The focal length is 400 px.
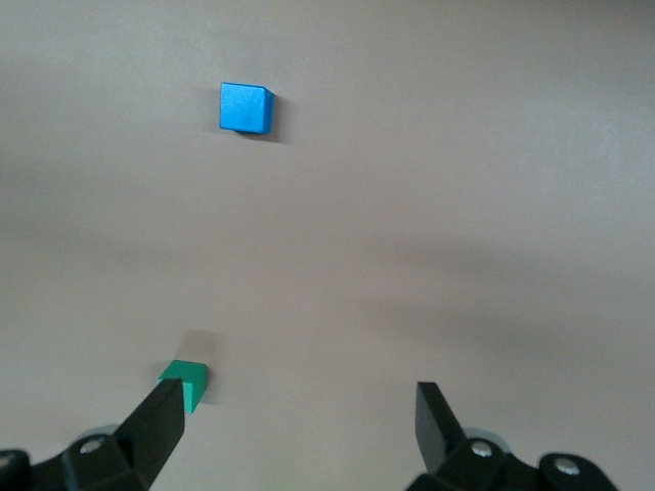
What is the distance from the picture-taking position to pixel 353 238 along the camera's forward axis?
0.51 meters

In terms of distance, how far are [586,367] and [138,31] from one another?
2.375ft

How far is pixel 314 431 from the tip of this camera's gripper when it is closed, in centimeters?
47.8

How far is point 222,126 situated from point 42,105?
245 mm

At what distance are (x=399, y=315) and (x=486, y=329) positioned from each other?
0.396 ft

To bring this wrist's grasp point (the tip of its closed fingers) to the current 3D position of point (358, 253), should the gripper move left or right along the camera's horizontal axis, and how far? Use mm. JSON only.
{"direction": "right", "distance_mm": 48}

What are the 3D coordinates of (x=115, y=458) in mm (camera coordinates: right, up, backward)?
(-57, -56, -104)

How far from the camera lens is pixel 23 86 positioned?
0.48 meters

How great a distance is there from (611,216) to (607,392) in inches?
10.07

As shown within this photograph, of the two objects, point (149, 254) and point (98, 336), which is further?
point (98, 336)

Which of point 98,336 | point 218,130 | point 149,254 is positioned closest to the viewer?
point 218,130

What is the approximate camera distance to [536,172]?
48.2 cm

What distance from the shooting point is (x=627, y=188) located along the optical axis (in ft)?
1.59

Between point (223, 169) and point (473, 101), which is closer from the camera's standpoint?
point (473, 101)

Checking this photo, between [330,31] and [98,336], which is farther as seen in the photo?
[98,336]

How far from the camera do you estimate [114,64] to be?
1.541 feet

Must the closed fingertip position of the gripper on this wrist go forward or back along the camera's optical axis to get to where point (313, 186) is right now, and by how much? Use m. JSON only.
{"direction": "forward", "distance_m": 0.334}

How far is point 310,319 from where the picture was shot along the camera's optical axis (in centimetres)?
54.4

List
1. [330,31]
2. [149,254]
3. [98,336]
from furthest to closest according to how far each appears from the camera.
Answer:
[98,336] → [149,254] → [330,31]

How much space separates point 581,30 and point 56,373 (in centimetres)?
82.5

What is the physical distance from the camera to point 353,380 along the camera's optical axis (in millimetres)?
566

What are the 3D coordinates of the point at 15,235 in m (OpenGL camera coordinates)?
(-0.425, 0.015, -0.530)

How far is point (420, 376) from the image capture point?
560mm

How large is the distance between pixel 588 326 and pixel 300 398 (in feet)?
1.35

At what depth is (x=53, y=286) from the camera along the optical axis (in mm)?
546

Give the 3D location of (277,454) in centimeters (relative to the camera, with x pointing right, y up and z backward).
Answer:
(-8.0, -31.9, -60.4)

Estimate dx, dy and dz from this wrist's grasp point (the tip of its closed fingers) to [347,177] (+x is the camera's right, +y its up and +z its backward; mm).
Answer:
(32, 146, -329)
